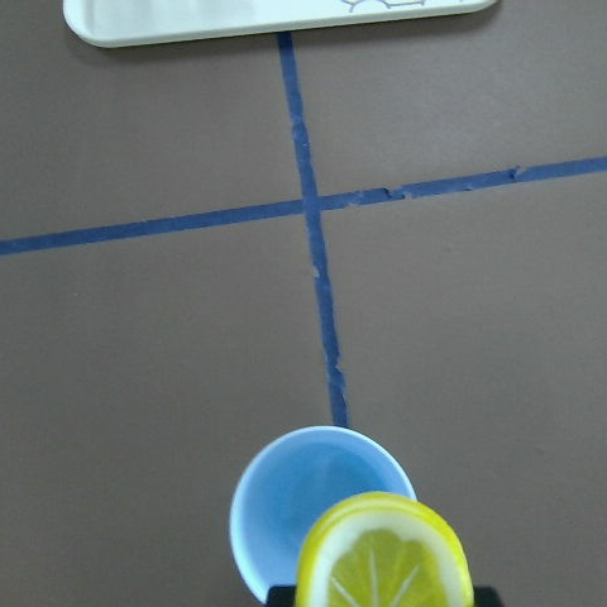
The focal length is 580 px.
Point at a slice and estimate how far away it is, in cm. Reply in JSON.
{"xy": [380, 550], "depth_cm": 14.4}
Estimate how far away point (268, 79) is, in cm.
39.2
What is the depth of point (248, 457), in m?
0.328
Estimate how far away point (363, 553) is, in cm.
14.5
